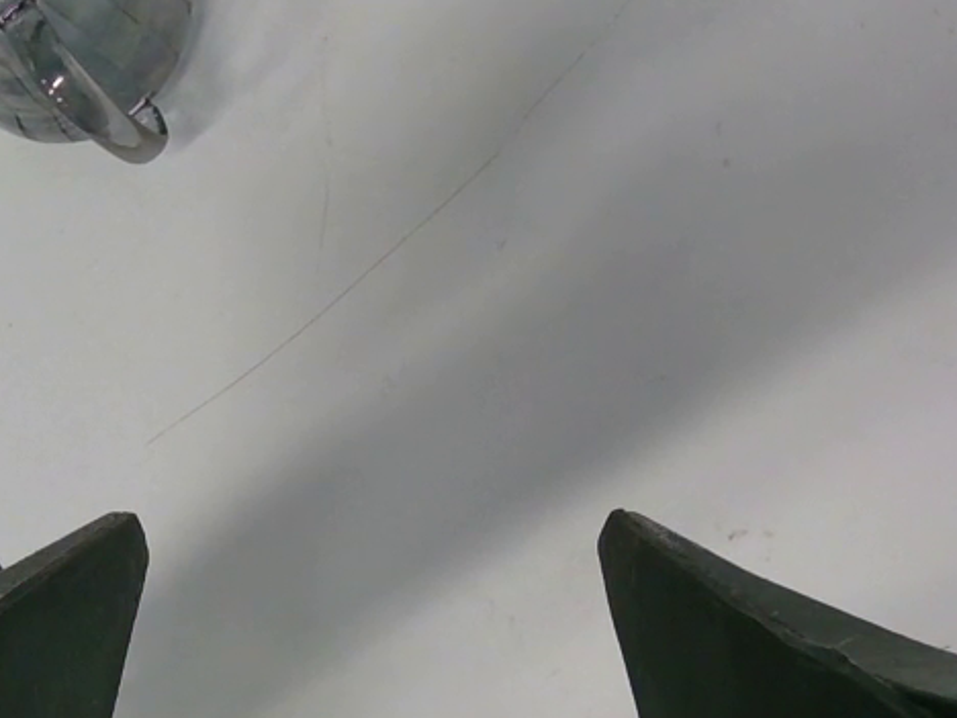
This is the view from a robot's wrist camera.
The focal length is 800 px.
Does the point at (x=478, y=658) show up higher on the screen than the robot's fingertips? No.
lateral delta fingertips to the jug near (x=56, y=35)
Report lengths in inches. For the jug near (x=56, y=35): 4.0 inches left.
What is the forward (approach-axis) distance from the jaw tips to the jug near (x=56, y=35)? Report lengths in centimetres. It's 18.2 centimetres.
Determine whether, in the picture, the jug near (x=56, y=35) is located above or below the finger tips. The jug near (x=56, y=35) appears above the finger tips in the picture.
